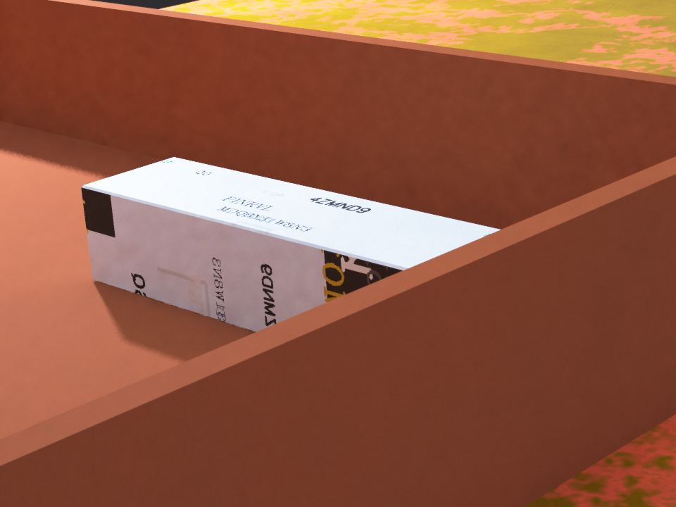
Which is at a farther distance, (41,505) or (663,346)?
(663,346)

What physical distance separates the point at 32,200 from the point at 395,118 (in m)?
0.18

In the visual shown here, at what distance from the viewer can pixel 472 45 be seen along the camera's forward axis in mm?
979

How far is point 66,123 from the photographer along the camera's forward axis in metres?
0.81

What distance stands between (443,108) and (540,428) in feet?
0.75

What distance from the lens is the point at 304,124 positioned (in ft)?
2.22

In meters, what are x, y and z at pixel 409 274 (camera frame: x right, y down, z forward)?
(0.017, 0.005, 0.372)

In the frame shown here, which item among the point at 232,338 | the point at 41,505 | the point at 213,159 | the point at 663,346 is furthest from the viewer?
the point at 213,159

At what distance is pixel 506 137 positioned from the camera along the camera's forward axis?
596 millimetres

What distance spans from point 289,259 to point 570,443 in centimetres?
12.9

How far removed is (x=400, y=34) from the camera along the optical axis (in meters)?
1.03

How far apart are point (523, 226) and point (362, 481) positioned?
0.271 ft

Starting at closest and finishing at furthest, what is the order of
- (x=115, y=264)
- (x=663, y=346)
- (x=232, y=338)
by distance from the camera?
(x=663, y=346), (x=232, y=338), (x=115, y=264)

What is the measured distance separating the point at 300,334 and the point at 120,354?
197 millimetres

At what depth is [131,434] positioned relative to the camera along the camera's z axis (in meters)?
0.31

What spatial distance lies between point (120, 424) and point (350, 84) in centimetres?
36.1

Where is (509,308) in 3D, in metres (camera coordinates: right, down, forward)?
(0.044, 0.014, 0.392)

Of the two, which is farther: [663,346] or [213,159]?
[213,159]

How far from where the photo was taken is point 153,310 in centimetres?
56.3

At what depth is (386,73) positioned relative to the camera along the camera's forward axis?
63.3 cm

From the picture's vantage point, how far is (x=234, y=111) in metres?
0.71

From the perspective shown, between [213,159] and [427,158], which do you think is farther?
[213,159]

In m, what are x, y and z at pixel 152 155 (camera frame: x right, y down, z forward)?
(-0.092, -0.049, 0.763)
